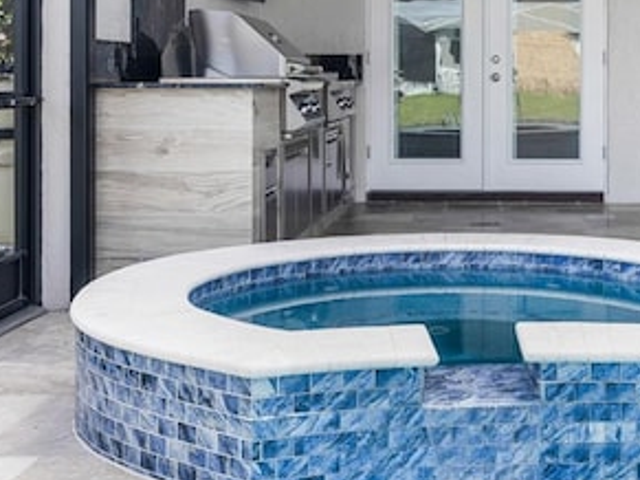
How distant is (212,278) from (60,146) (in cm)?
149

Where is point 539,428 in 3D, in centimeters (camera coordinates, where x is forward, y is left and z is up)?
(277, -50, -43)

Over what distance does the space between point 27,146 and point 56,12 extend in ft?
1.93

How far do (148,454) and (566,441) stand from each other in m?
0.99

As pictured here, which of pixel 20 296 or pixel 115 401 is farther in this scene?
pixel 20 296

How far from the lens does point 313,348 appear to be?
275cm

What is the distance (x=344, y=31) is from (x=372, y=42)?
0.80ft

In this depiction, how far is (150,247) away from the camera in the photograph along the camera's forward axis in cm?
539

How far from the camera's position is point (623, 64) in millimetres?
9482

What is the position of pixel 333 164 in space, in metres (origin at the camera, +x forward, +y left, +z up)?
(8.04, -0.09, 0.50)

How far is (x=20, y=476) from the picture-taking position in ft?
9.83

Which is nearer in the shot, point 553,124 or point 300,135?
point 300,135

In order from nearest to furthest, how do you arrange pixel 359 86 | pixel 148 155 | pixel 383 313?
pixel 383 313 < pixel 148 155 < pixel 359 86

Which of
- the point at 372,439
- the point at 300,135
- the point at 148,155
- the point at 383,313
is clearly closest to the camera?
the point at 372,439

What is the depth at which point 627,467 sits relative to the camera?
2.76 m

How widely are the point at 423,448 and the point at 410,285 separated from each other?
210 cm

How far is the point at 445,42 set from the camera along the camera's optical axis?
9732 millimetres

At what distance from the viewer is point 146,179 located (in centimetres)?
537

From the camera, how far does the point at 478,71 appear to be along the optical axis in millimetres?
9689

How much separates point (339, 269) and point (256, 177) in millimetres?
834

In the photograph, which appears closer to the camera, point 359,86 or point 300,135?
point 300,135

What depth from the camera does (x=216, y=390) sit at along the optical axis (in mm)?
2767

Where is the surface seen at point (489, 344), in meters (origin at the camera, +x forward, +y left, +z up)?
(3.82, -0.53, -0.33)
